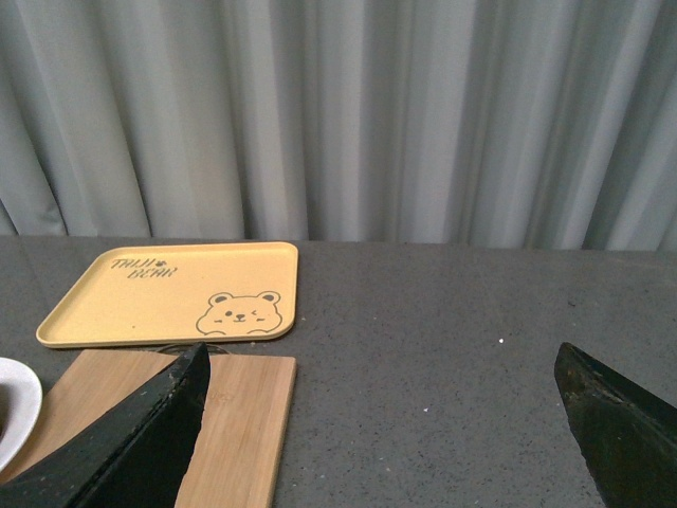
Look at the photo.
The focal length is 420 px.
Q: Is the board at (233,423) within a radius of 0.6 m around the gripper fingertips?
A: yes
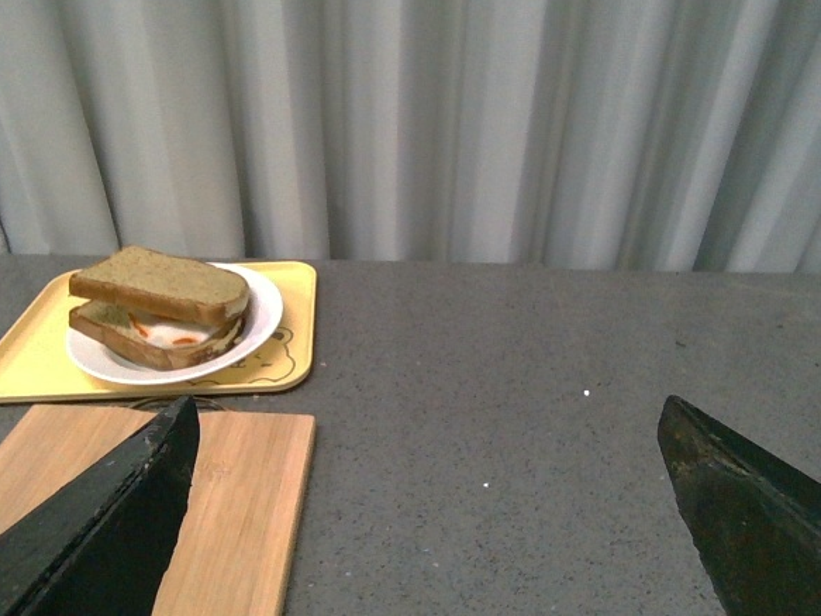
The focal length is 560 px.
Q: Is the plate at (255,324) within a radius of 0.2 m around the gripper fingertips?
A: no
